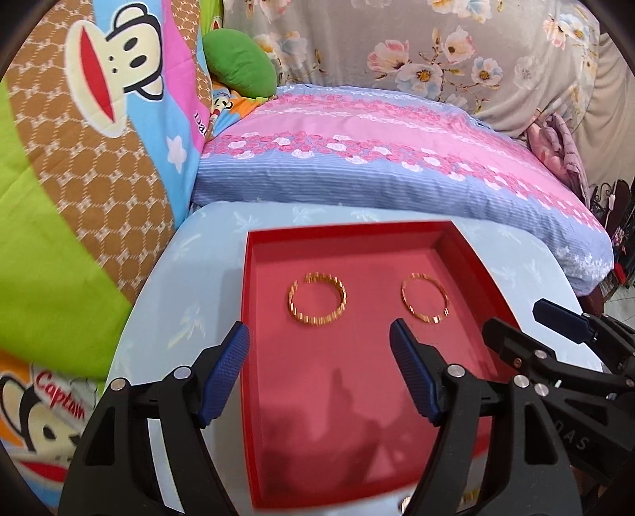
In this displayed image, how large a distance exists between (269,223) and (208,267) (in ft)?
0.337

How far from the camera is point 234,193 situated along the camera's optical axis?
0.396m

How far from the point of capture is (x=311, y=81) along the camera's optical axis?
2.908 feet

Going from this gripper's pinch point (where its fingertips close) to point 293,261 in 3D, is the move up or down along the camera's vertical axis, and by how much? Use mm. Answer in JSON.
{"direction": "up", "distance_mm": 31}

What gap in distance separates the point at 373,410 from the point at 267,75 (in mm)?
936

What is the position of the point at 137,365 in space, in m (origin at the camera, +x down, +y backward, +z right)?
(0.107, -0.176, -0.178)

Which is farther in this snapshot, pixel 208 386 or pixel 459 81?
pixel 459 81

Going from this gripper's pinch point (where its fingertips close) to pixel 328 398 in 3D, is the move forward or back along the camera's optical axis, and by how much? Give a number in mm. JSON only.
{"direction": "forward", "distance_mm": 46}

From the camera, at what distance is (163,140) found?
263 mm

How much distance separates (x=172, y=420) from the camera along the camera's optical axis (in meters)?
0.049

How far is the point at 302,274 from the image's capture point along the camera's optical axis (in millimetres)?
263

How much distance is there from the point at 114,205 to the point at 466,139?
2.843 feet

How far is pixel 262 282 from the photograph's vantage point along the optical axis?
254 millimetres

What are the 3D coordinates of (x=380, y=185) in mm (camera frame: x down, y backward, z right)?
(-119, -381, 103)

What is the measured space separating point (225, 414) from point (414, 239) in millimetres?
275

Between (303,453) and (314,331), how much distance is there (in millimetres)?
112

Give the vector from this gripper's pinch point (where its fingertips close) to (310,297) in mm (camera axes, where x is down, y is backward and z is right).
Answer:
(5, -114, -7)

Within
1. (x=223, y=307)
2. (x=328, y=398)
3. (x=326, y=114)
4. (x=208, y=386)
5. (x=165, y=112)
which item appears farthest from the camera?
(x=326, y=114)

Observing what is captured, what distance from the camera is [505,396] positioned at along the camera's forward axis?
58mm

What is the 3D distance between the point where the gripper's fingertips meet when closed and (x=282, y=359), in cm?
9.2

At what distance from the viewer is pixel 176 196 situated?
1.006ft

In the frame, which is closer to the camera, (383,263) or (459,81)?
(383,263)

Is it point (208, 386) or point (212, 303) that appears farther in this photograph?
point (212, 303)

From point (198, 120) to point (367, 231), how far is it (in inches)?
15.32

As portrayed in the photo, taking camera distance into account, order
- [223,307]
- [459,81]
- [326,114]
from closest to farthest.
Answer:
[223,307] → [326,114] → [459,81]

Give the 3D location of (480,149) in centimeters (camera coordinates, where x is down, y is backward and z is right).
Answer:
(-32.3, -55.7, 48.5)

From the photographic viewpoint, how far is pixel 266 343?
0.208m
